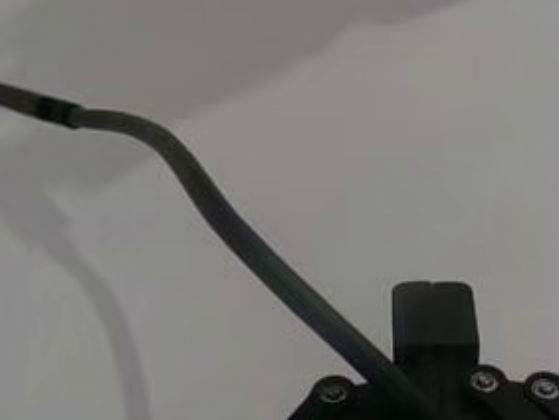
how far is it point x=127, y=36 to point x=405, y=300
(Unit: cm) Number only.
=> 18.2
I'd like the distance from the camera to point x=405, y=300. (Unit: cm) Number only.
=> 16.1
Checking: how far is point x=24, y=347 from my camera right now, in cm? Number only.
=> 24.3
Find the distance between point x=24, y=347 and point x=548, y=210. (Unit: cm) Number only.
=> 16.0
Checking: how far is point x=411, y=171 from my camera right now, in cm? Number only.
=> 24.4
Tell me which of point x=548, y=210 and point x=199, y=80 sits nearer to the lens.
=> point x=548, y=210
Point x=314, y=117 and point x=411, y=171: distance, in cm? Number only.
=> 3.9
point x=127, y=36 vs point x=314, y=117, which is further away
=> point x=127, y=36
